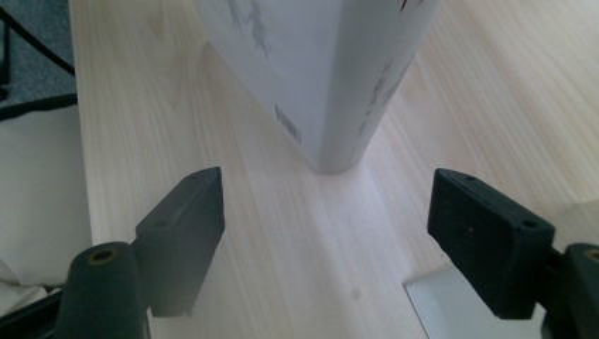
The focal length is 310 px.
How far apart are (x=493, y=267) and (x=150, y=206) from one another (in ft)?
0.65

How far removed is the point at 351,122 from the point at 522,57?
196mm

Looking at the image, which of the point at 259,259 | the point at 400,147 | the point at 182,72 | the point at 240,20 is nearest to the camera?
the point at 240,20

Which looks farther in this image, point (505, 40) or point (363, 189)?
point (505, 40)

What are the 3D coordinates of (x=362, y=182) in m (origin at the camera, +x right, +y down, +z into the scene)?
(0.044, 0.010, 0.212)

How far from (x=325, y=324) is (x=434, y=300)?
68 millimetres

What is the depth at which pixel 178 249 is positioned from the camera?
0.218 feet

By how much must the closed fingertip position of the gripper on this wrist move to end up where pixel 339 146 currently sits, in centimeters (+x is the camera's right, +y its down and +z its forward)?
(1.4, -1.9, 5.9)

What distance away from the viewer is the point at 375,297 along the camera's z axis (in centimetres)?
18.6

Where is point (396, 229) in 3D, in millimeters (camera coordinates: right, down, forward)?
(63, 40, 200)

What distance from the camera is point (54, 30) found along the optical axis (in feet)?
3.61

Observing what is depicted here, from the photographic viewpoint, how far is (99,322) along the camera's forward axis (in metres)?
0.05

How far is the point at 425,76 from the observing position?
0.791 ft

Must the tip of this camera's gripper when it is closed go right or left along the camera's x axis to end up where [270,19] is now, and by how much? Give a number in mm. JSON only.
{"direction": "left", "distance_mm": 21}

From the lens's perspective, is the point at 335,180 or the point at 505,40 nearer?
the point at 335,180

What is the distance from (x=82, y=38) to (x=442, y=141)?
29.8cm

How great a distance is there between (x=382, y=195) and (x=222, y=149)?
0.381 ft

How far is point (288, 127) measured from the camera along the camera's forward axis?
205mm

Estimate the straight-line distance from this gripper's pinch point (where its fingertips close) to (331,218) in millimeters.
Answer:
95

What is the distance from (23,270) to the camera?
279 mm

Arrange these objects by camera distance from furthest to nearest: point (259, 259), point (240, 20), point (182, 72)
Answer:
point (182, 72), point (259, 259), point (240, 20)

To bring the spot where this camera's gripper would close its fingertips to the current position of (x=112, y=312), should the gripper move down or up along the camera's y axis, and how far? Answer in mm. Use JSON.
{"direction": "down", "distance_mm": 16}

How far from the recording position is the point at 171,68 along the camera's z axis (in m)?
0.24

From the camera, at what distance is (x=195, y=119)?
22.8cm

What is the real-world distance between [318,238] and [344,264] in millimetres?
23

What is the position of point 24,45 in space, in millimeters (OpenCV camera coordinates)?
(-968, -435, 1078)

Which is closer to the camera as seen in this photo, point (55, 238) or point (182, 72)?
point (182, 72)
